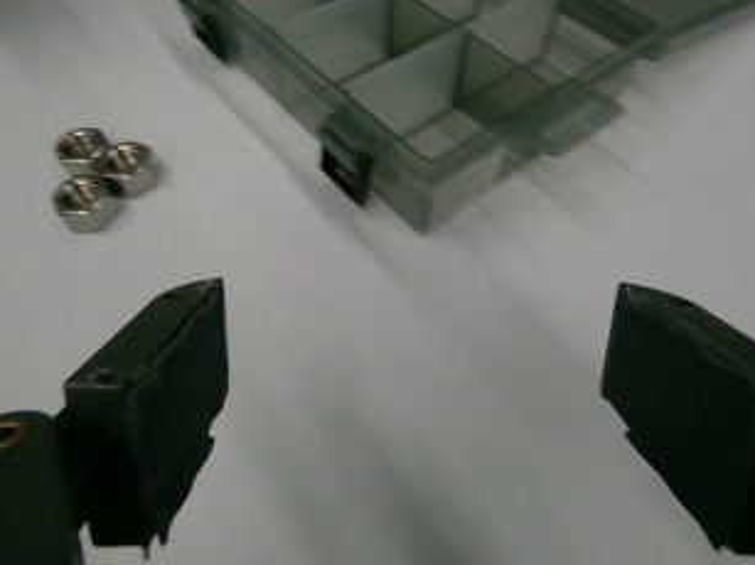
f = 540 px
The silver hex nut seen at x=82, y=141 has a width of 2.1 cm.
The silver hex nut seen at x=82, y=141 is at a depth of 23.0 cm.
